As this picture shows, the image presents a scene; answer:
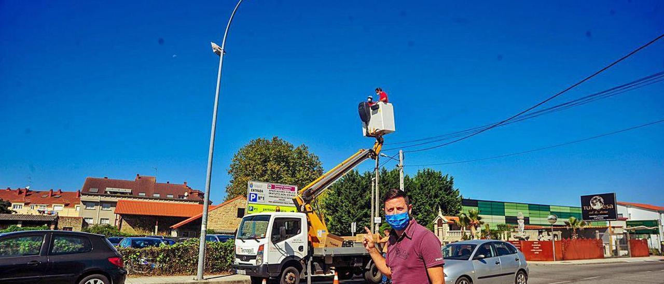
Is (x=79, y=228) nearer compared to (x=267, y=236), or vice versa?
(x=267, y=236)

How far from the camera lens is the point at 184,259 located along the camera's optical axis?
1730cm

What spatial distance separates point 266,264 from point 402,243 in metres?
10.00

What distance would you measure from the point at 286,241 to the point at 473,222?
101ft

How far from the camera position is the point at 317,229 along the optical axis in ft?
48.5

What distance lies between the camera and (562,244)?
31.7 metres

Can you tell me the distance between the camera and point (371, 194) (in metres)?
44.0

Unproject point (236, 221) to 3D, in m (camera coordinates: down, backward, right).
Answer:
(8.02, -44.06, -9.59)

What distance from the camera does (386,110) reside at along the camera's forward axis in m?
14.8

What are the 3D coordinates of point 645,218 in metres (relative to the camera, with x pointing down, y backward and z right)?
(12.83, -73.38, 52.59)

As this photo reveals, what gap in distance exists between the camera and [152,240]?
65.5 feet

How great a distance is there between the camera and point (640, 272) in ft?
67.1

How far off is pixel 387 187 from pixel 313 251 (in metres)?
32.9

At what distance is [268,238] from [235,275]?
5389 millimetres

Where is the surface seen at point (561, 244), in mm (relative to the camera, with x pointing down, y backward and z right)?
(7435, -31594, 16574)

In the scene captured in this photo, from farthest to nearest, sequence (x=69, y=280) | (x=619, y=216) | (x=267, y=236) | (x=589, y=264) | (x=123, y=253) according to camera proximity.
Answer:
(x=619, y=216) > (x=589, y=264) > (x=123, y=253) > (x=267, y=236) > (x=69, y=280)

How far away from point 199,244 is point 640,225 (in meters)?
63.9

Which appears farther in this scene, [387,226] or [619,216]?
[619,216]

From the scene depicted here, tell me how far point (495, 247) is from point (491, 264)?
76cm

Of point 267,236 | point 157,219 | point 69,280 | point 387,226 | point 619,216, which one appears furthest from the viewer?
point 619,216

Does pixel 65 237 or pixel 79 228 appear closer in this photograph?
pixel 65 237

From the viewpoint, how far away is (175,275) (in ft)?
55.5

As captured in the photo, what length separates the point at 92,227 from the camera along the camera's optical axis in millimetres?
45000
